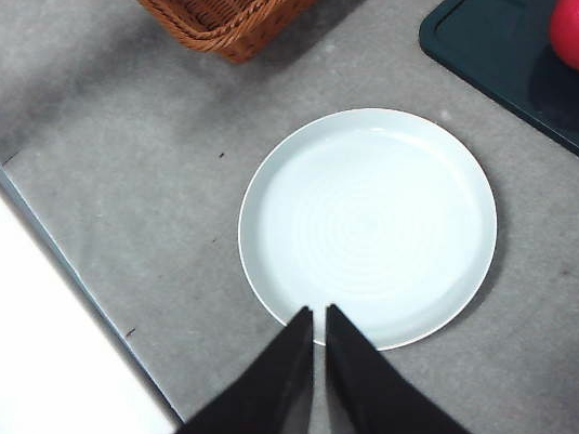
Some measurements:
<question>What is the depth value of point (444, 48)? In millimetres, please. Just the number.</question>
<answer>397</answer>
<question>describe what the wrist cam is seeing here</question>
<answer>The camera looks down at a grey, concrete-looking surface with an empty, pale round plate near the middle. Part of a brown basket shows at the top, and a dark tray with a red rounded object on it is cut off at the top right. Blurry dark gripper fingers reach in from the bottom.</answer>
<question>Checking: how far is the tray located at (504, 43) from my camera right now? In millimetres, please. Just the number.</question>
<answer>388</answer>
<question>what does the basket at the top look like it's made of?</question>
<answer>It looks like woven wicker or a similar brown woven material.</answer>
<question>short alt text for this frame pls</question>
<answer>Gripper over an empty round plate</answer>
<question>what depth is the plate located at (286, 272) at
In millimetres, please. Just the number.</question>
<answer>364</answer>
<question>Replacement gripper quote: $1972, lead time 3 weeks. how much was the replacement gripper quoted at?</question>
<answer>The replacement gripper was quoted at $1972.</answer>
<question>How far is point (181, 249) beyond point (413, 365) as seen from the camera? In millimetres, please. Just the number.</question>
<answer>75</answer>
